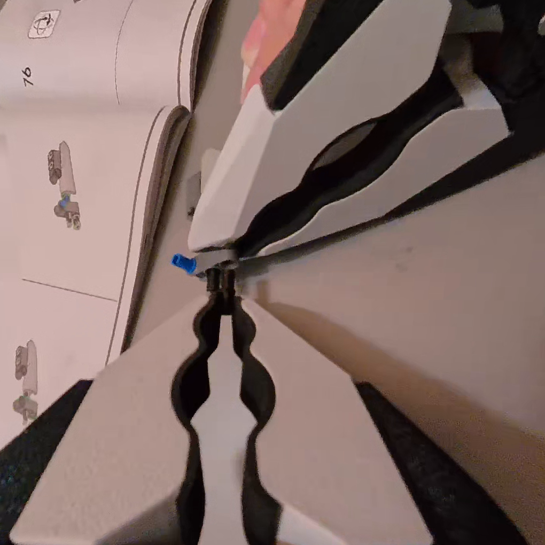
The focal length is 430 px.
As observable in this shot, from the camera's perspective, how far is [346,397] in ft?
0.30

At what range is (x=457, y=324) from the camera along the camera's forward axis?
0.489ft

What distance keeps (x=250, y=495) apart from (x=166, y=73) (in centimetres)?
18.9

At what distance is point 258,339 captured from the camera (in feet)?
0.36

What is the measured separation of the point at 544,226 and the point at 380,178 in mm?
55

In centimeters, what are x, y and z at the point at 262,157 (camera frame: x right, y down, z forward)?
(-0.4, -3.0, 12.8)

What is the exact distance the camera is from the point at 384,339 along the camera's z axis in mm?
154

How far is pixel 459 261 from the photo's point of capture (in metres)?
0.15

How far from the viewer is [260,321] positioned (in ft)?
0.39

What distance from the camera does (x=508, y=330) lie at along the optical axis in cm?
14.5

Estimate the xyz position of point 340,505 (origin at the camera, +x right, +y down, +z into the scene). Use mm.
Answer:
(11, 38, 66)

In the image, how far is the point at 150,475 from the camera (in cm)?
6.8

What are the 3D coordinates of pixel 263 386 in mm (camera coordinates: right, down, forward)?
(-2, 26, 96)

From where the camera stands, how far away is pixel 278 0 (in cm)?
13.7
